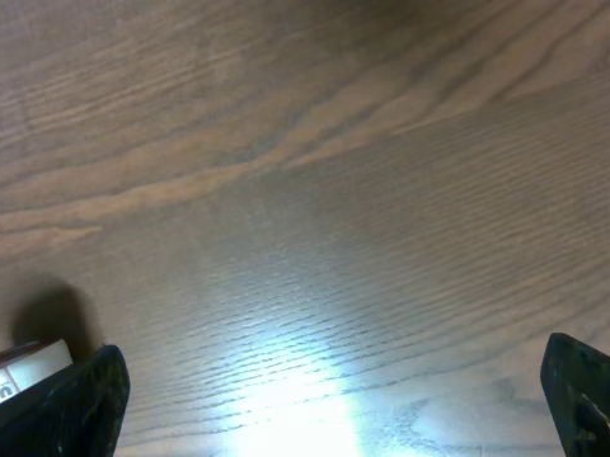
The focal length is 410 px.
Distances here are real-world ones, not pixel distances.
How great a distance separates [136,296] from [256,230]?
0.329 feet

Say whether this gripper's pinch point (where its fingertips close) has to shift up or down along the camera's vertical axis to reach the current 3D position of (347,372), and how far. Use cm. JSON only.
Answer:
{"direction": "down", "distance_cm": 6.6}

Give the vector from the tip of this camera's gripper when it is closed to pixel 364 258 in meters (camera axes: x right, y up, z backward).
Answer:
(0.036, 0.014, -0.184)

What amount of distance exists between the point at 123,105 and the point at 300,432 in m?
0.261

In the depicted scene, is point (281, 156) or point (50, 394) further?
point (281, 156)

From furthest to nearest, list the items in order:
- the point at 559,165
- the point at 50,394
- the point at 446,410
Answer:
1. the point at 446,410
2. the point at 559,165
3. the point at 50,394

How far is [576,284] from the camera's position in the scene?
0.859 ft

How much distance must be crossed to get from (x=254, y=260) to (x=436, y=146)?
145 millimetres

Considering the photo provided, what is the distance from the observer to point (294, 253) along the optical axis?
28.4 centimetres

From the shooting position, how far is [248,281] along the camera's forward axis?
29.0 cm

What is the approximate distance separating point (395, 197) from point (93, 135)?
0.216 meters

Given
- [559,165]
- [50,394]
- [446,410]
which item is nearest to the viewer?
[50,394]

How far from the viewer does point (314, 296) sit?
28.5 cm

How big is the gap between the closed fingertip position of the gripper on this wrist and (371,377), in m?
0.206

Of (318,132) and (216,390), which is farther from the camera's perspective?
(216,390)

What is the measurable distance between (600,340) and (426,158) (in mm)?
168

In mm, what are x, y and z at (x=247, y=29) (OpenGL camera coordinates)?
(-38, 133, -277)

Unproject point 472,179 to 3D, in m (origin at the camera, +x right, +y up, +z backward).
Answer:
(0.110, 0.032, -0.266)

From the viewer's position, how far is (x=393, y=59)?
266 mm

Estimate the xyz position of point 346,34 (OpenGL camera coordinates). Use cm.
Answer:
(2.7, 12.8, -26.9)

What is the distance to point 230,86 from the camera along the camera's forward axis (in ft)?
0.923

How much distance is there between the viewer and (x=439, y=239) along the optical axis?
0.890 feet

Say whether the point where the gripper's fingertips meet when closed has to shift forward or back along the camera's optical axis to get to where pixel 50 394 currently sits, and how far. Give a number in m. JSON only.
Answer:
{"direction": "back", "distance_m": 0.022}

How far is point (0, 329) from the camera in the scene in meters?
0.317

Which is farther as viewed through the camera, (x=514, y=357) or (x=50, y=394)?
(x=514, y=357)

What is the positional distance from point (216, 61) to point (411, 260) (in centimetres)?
18.8

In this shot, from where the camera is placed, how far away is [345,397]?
0.943ft
